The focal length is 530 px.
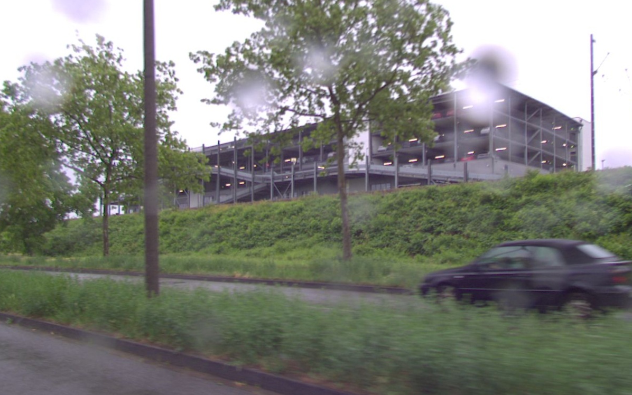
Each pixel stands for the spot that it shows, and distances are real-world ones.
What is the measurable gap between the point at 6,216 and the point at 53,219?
18.3 feet

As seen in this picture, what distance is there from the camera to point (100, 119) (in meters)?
27.0

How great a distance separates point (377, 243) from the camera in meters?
34.3

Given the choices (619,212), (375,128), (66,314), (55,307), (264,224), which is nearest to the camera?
(66,314)

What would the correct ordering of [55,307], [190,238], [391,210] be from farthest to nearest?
[190,238], [391,210], [55,307]

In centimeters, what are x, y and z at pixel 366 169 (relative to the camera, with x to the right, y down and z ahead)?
(724, -374, 7447)

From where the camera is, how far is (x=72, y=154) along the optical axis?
27.7 meters

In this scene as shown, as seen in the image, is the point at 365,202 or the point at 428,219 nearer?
the point at 428,219

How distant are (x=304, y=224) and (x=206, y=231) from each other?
41.4 ft

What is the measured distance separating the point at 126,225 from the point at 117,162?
4268cm

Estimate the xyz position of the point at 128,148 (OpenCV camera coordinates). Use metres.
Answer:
(-10.29, -2.58, 29.87)

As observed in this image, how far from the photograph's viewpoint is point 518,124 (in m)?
77.1

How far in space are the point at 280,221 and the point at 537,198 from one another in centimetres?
2305

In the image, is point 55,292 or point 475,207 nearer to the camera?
point 55,292

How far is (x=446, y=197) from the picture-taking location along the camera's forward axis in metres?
36.5

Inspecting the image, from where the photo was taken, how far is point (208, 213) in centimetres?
5810

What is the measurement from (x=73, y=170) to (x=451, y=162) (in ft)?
176

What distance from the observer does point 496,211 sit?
1182 inches

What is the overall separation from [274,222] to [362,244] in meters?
11.7

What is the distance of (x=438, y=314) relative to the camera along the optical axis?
13091 mm

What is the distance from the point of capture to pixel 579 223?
26439 mm

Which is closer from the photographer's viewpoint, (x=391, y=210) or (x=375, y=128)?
(x=375, y=128)

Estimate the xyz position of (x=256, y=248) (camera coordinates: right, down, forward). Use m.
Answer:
(-4.52, 3.86, 40.73)
